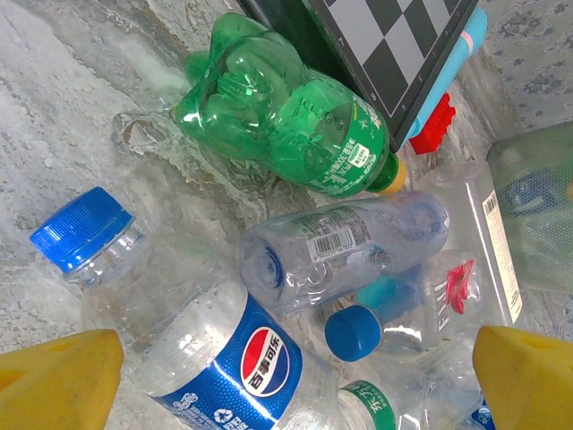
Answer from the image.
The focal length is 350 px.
Operator: am I lined up on the checkerboard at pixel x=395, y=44 to within 0.04 metres
(A) Yes (B) No
Robot: (B) No
Operator: am I lined up on the yellow-capped green bottle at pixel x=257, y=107 to within 0.023 metres
(A) No (B) Yes
Robot: (A) No
Operator: Estimate depth: the yellow-capped green bottle.
(A) 0.147 metres (B) 0.275 metres
Robot: (A) 0.147 metres
Operator: if the hand moves 0.5 metres straight ahead, does it still fall short of the checkerboard
(A) Yes (B) No
Robot: (B) No
